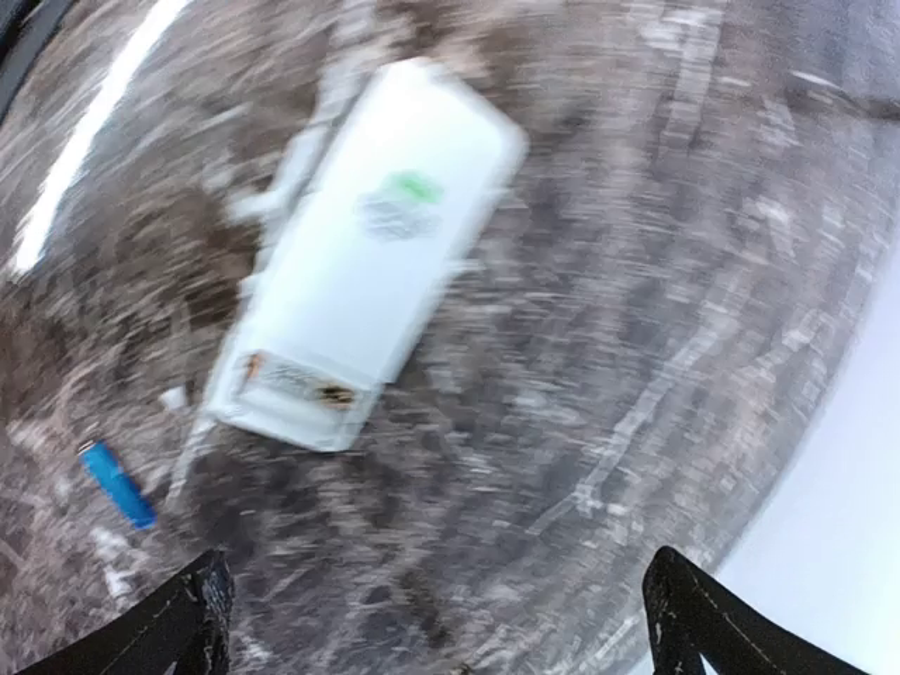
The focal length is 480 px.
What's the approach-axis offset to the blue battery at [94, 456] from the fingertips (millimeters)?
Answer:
50
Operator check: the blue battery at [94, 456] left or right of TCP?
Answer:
left
